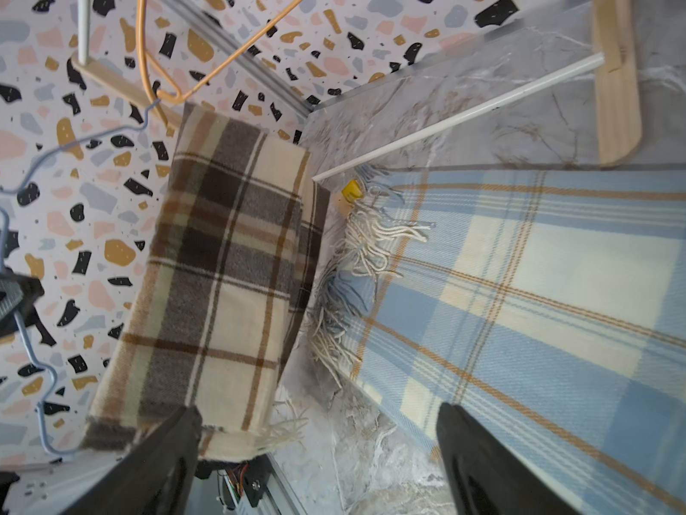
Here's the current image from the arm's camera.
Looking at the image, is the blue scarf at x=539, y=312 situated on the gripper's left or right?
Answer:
right
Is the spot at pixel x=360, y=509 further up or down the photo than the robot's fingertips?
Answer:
down
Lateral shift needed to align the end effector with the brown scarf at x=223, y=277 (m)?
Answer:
0.117 left
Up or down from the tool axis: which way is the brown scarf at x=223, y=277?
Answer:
down
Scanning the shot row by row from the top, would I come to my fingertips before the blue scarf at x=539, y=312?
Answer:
no
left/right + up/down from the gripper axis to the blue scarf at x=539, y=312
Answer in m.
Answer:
0.204 right, 0.078 down
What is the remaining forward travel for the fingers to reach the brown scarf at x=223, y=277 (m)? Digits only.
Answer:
0.230
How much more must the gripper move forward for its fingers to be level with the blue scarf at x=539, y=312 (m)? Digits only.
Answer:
0.160
